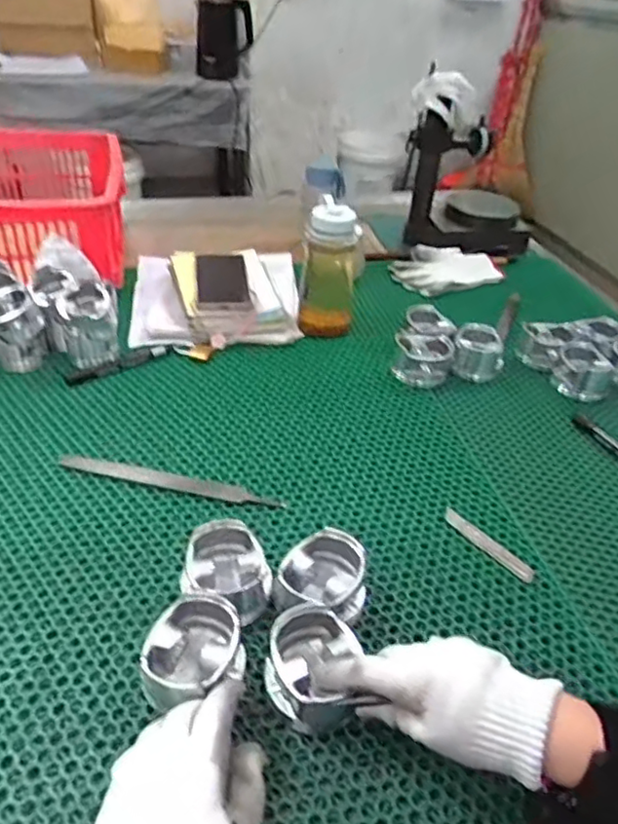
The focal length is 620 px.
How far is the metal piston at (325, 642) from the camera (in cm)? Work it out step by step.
Edge pixels: (283, 612), (343, 725)
Actual size ≈ 9.3 cm
Apparent size = √((343 - 283)² + (725 - 612)²) = 128 px
Depth = focal length × actual size / apparent size = 620 × 9.3 / 128 = 45.0 cm
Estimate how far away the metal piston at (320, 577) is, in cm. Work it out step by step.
Edge pixels: (343, 531), (344, 621)
Actual size ≈ 7.6 cm
Apparent size = √((344 - 343)² + (621 - 531)²) = 90 px
Depth = focal length × actual size / apparent size = 620 × 7.6 / 90 = 52.4 cm
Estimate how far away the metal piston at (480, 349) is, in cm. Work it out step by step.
Edge pixels: (477, 323), (477, 383)
Actual size ≈ 8.2 cm
Apparent size = 383 - 323 = 60 px
Depth = focal length × actual size / apparent size = 620 × 8.2 / 60 = 84.7 cm
